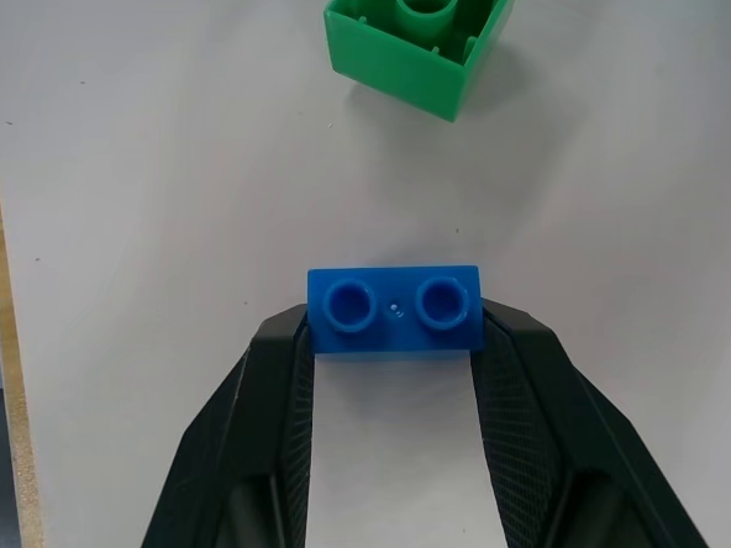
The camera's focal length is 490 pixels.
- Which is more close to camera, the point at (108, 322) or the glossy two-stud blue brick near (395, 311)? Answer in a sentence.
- I'd say the glossy two-stud blue brick near (395, 311).
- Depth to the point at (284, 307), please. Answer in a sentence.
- Its depth is about 11.1 centimetres.
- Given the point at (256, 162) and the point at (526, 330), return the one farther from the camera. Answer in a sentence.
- The point at (256, 162) is the farther one.
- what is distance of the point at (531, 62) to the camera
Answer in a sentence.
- It's about 12.2 centimetres away.
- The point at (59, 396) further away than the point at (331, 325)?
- yes
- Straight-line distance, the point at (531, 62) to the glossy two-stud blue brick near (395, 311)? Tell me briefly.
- 7.7 centimetres
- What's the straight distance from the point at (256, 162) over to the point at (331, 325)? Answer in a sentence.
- My estimate is 5.4 centimetres.
